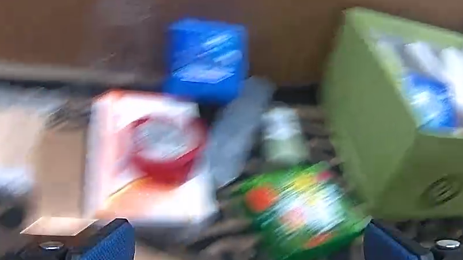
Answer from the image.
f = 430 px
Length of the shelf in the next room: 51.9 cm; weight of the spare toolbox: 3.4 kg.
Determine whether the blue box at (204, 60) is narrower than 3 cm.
no
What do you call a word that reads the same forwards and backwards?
A palindrome
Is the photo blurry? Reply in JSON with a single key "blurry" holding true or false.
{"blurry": true}
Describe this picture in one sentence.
A blurry view from a gripper shows assorted packages and other items lying close together, with an open box on the right.
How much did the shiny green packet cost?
The photo can't tell me what the packet cost.
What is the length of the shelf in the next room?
The shelf in the next room is 51.9 cm long.
